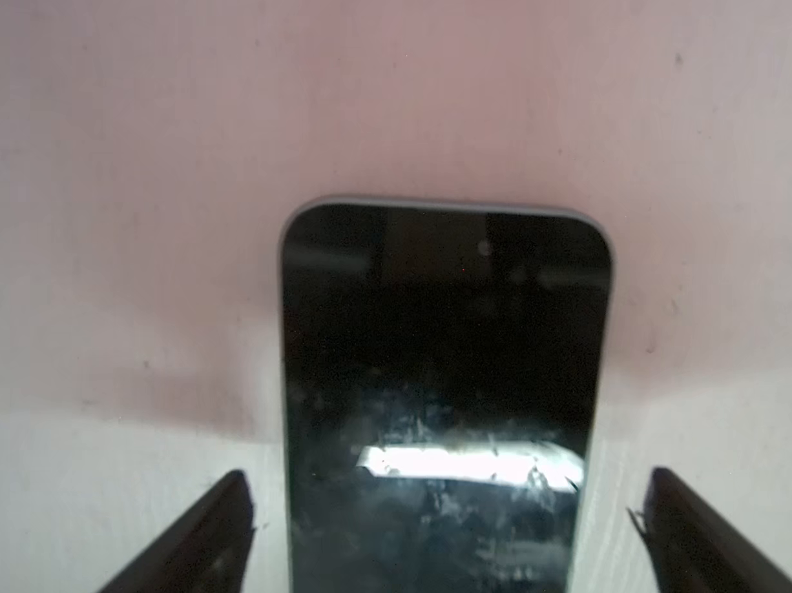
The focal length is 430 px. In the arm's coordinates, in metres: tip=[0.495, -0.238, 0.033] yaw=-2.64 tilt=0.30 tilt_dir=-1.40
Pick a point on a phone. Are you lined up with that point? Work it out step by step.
Phone: at (447, 341)
Spot straight below the gripper: (440, 463)
Error right in the picture: about 0.002 m
Error up in the picture: about 0.030 m
Picture right, in the arm's axes = (cos(yaw), sin(yaw)) = (cos(-2.64), sin(-2.64)) = (-0.877, -0.481)
Picture up, in the arm's axes = (-sin(yaw), cos(yaw)) = (0.481, -0.877)
Move = error right * picture right + error up * picture up = 0.002 * (-0.877, -0.481) + 0.030 * (0.481, -0.877) = (0.013, -0.027) m
Goal = tip + move = (0.495, -0.238) + (0.013, -0.027) = (0.508, -0.265) m
Distance to move = sqrt(0.013^2 + (-0.027)^2) = 0.030 m
Lined up (within 0.02 m)? 0.030 >= 0.02, so no
